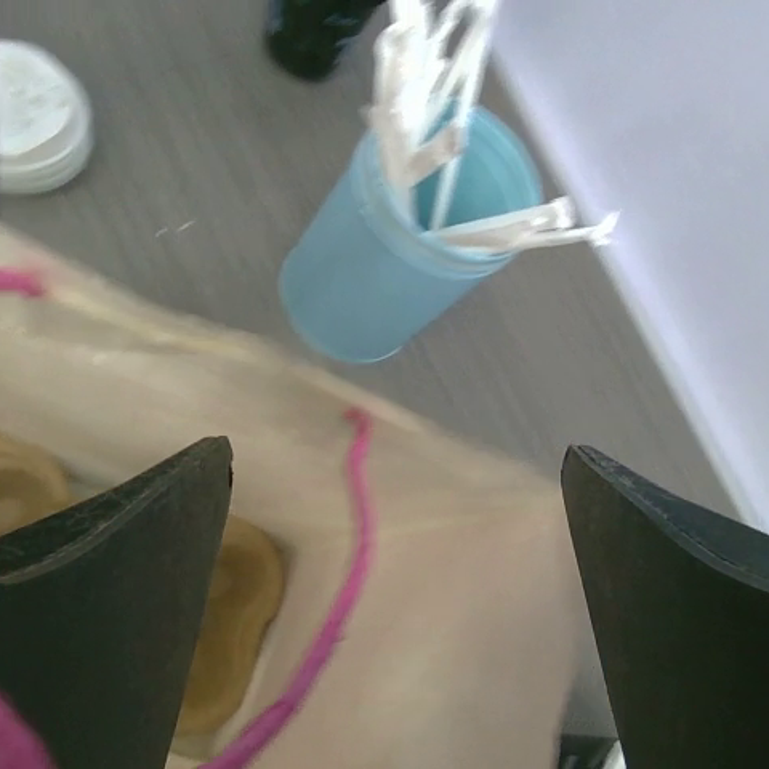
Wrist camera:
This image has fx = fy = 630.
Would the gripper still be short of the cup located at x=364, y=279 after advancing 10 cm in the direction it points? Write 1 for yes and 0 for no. 1
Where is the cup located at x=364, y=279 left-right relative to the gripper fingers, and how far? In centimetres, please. 2.1 cm left
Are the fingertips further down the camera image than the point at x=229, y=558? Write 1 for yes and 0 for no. 0
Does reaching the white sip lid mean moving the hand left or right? left
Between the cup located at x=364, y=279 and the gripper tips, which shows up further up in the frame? the cup located at x=364, y=279
